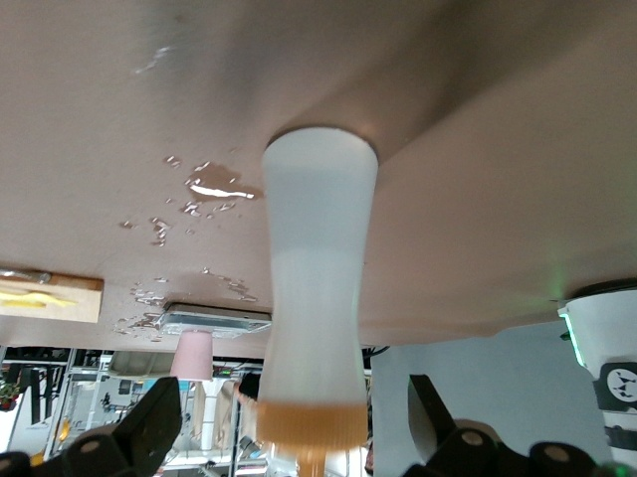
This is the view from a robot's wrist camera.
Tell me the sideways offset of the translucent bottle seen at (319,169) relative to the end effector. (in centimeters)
1.1 centimeters right

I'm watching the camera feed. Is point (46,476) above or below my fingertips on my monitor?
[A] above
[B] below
B

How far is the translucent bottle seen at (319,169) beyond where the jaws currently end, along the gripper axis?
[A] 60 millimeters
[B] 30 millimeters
A

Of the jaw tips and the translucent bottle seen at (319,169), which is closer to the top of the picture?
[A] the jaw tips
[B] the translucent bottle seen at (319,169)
B

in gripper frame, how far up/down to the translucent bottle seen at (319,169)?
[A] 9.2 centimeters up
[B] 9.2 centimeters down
A

